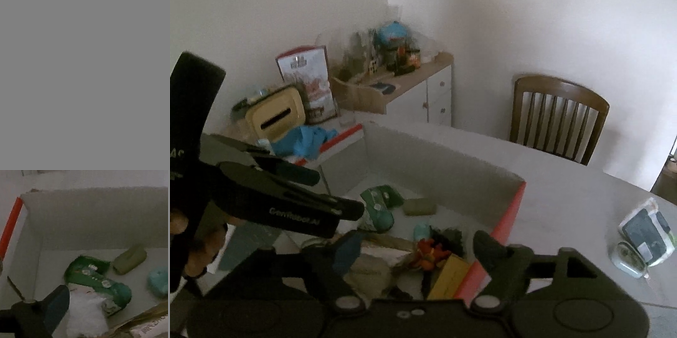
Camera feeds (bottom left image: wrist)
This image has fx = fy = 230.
(1) Could you estimate how far the open cardboard box @ (124, 217) is from the camera?
Options: 0.617m | 0.288m
Solution: 0.288m
(2) Could you estimate how far the green packet @ (99, 284) is from the camera?
Options: 0.380m | 0.260m
Solution: 0.260m
(3) Could you estimate how far the spot at pixel (152, 225) is from the camera?
Options: 0.294m | 0.148m
Solution: 0.294m
(4) Could you estimate how far the olive block @ (130, 258) is from the camera?
Options: 0.880m | 0.520m | 0.181m | 0.307m
Solution: 0.307m
(5) Could you estimate how far the spot at pixel (161, 212) is from the camera?
Options: 0.596m | 0.276m
Solution: 0.276m
(6) Could you estimate how far the spot at pixel (148, 182) is from the camera?
Options: 0.428m | 0.739m
Solution: 0.428m
(7) Tell me how far into the scene the spot at pixel (91, 292) sits, measured from the camera.
Options: 0.491m | 0.254m
Solution: 0.254m
